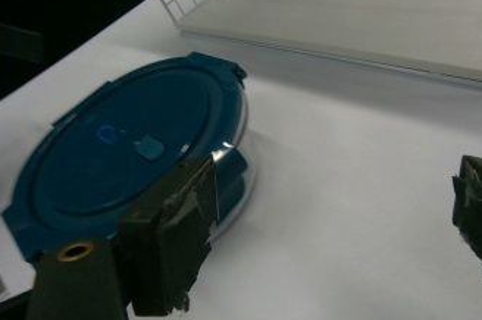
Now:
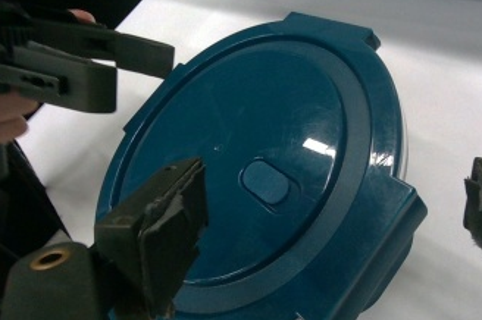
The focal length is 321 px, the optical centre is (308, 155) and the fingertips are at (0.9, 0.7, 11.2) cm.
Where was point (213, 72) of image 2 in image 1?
[132, 87]
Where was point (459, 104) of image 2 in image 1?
[308, 122]
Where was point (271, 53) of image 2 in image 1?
[174, 76]
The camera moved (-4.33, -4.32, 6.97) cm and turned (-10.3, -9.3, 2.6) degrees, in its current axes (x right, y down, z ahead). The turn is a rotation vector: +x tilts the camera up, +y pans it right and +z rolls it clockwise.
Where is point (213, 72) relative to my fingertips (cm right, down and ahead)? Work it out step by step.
Same point in image 1: (132, 87)
Lens distortion: small
Without the rotation = (132, 87) rotated by (10.3, 9.3, -2.6) degrees = (184, 38)
Shift in y = 38 - 72 = -34 px
Pixels from centre = 38 - 155 = -117 px
Depth = (focal length * move down - pixels from centre * move ahead) / shift = (321 * (-4.32) - (-117) * 6.97) / (-34) = (-1386.72 - (-815.49)) / (-34) = -571.23 / (-34) = 16.8 cm
Right of the camera = (x - centre x) * depth / focal length = (213 - 308) * 16.8 / 321 = -5.0 cm
Down from the camera = (y - centre y) * depth / focal length = (72 - 155) * 16.8 / 321 = -4.3 cm
From the fingertips = (right, down, depth) - fingertips = (-5.0, -4.3, 16.8) - (0.9, 0.7, 11.2) = (-5.9, -5.0, 5.6) cm
If I closed now, would that point be between the fingertips? no
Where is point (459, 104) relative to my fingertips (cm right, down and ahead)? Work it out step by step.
Same point in image 1: (308, 122)
Lens distortion: small
Without the rotation = (308, 122) rotated by (10.3, 9.3, -2.6) degrees = (359, 60)
Shift in x = 359 - 459 = -100 px
Pixels from centre = 359 - 308 = 51 px
Depth = (focal length * move right - pixels from centre * move ahead) / shift = (321 * (-4.33) - 51 * 6.97) / (-100) = (-1389.93 - 355.47) / (-100) = -1745.4 / (-100) = 17.5 cm
Right of the camera = (x - centre x) * depth / focal length = (459 - 308) * 17.5 / 321 = 8.2 cm
Down from the camera = (y - centre y) * depth / focal length = (104 - 155) * 17.5 / 321 = -2.8 cm
From the fingertips = (right, down, depth) - fingertips = (8.2, -2.8, 17.5) - (0.9, 0.7, 11.2) = (7.3, -3.5, 6.3) cm
If I closed now, would that point be between the fingertips? no
